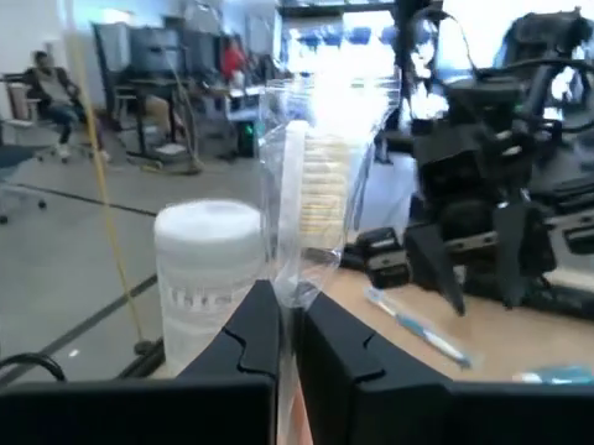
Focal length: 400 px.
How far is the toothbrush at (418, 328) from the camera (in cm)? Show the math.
Real span ~ 19.0 cm
Edges: (366, 290), (471, 367)
Span in pixels = sqrt((471 - 366)**2 + (367 - 290)**2) = 130 px
Distance from the camera = focal length * real span / span in pixels = 400 * 19.0 / 130 = 58.5 cm
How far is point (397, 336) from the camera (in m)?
0.545
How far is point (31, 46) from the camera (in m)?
4.673
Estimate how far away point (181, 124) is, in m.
4.635
